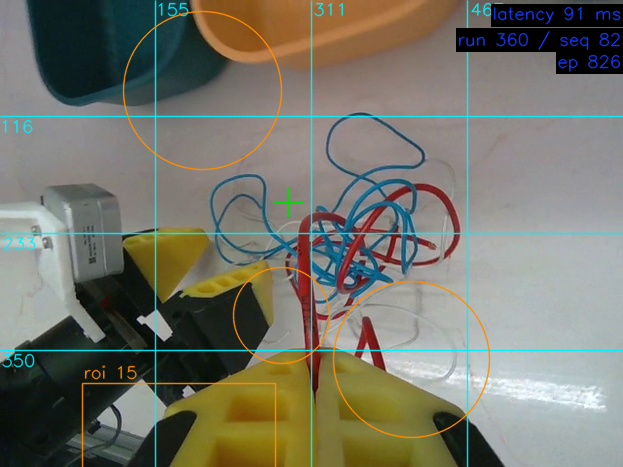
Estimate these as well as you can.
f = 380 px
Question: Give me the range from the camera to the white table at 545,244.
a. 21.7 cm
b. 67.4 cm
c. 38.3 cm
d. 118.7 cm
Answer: a

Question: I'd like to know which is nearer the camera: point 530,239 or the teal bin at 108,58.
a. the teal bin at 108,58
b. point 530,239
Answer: b

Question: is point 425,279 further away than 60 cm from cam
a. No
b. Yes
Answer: a

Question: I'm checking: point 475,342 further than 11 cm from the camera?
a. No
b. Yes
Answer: b

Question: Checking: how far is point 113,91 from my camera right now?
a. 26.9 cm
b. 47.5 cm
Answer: a

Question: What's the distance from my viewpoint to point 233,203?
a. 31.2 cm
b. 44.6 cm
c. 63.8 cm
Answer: a

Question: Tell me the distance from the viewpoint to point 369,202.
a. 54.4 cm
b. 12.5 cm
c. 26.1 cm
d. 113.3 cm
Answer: c

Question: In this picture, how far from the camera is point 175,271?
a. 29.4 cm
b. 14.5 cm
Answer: a

